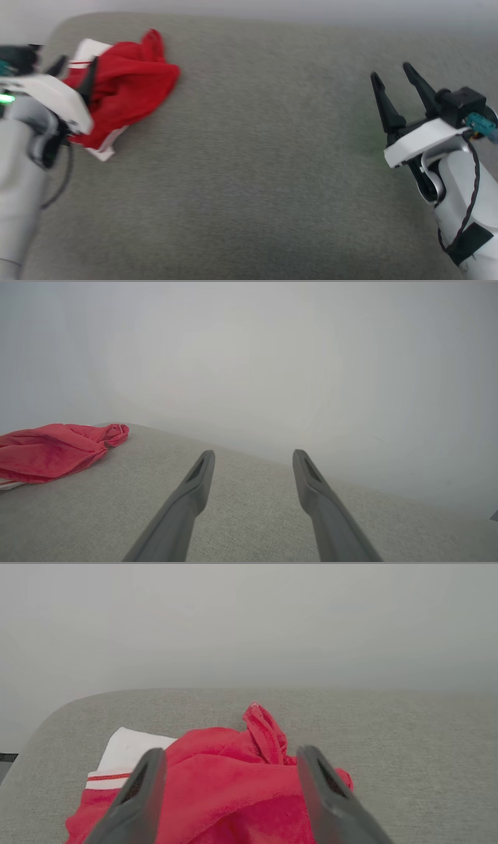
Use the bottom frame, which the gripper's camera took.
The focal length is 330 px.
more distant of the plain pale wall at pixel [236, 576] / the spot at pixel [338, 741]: the plain pale wall at pixel [236, 576]
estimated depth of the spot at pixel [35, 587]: 47.7 centimetres
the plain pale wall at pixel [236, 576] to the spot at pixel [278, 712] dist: 19.7 centimetres
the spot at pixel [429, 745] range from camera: 33.7 centimetres
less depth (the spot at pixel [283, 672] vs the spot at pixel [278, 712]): the spot at pixel [278, 712]
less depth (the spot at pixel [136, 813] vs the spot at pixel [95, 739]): the spot at pixel [136, 813]
